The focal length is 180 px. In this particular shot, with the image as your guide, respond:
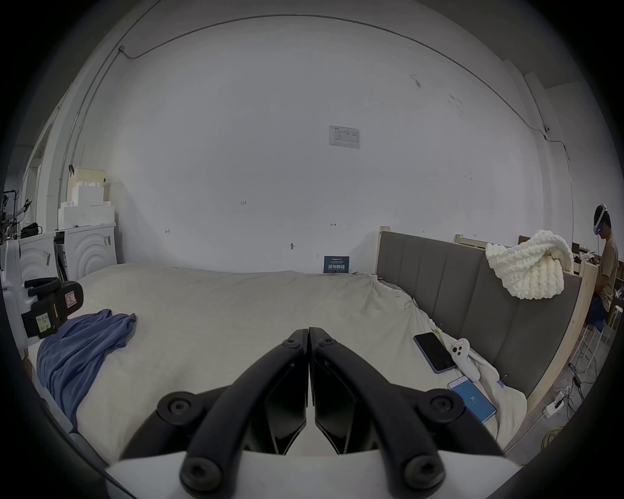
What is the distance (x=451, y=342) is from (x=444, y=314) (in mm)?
131

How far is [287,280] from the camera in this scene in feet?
3.414

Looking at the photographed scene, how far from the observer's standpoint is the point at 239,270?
4.028 ft

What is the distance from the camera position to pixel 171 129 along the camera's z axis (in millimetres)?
995

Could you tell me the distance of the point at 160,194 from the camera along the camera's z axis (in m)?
1.081

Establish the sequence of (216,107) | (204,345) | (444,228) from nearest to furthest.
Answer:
1. (204,345)
2. (216,107)
3. (444,228)

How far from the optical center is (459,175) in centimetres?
124.4

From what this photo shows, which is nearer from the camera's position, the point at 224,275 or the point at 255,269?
the point at 224,275

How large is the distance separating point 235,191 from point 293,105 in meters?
0.755

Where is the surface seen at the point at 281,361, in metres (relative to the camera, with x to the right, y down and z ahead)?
(-0.013, 0.048, 0.070)

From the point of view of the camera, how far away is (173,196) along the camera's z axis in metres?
1.099

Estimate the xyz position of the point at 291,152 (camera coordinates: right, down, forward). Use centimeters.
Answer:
(-14.0, -65.6, 113.2)

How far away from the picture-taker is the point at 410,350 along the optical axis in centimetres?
44.2

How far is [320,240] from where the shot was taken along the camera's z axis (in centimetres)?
124.4

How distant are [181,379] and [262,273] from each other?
34.63 inches

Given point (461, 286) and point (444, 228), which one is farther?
point (444, 228)

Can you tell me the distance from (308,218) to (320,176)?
293 millimetres

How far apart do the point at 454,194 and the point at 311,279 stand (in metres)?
1.429

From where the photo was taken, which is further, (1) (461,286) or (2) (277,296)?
(2) (277,296)

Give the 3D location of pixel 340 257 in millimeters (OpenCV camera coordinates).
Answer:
(195, 53, 1274)

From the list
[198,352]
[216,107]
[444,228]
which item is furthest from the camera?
[444,228]

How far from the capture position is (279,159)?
3.719ft

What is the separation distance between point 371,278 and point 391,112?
4.257 feet
